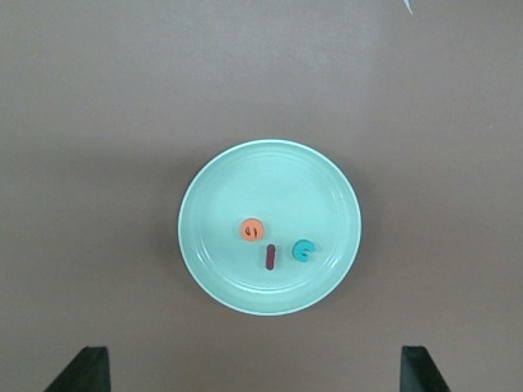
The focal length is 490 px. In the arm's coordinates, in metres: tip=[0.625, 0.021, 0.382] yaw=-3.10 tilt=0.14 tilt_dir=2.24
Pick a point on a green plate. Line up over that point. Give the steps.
Green plate: at (258, 171)
Spot straight below the gripper: (250, 160)
Error right in the picture ≈ 0.009 m
Error up in the picture ≈ -0.012 m
Picture right, in the arm's axes = (cos(yaw), sin(yaw)) = (cos(-3.10), sin(-3.10)) = (-0.999, -0.042)
Picture up, in the arm's axes = (-sin(yaw), cos(yaw)) = (0.042, -0.999)
Move = error right × picture right + error up × picture up = 0.009 × (-0.999, -0.042) + (-0.012) × (0.042, -0.999) = (-0.009, 0.012) m
New position = tip + move = (0.625, 0.021) + (-0.009, 0.012) = (0.616, 0.033) m
Distance to move = √((-0.009)² + 0.012²) = 0.015 m
Lined up before the move (within 0.02 m)? 0.015 < 0.02, so yes
